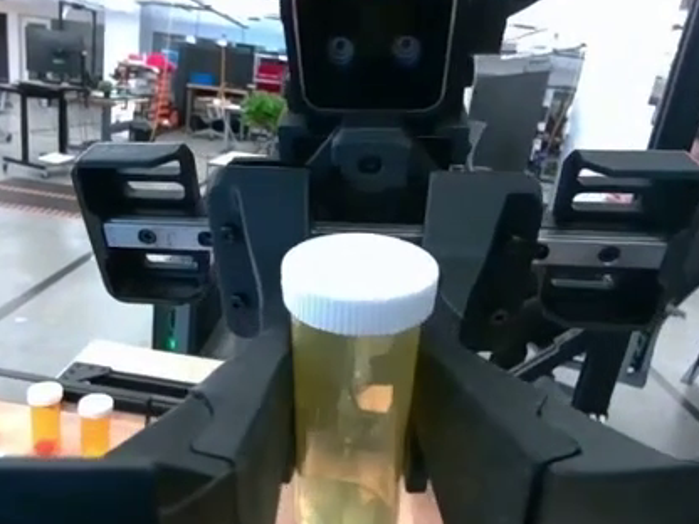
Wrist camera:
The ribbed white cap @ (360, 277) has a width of 2.5 cm.
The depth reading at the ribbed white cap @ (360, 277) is 9.1 cm.
